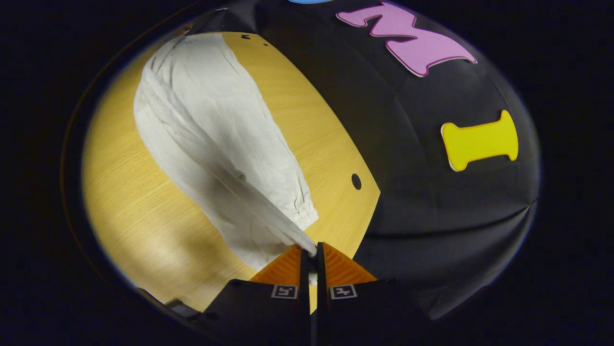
### From this vantage point, how far off is the point at (287, 206)?
Approx. 262 millimeters

### delta depth the point at (344, 116) vs the point at (351, 89)?
Approx. 88 millimeters

### Guess how far the point at (401, 207) is from the lens.
Approx. 579 millimeters

### The point at (271, 197) and the point at (372, 261): which of them is farther from the lens?
The point at (372, 261)

### Estimate, in the real 3D scene, the distance from the point at (213, 224) to the point at (401, 207).
Approx. 684 millimeters

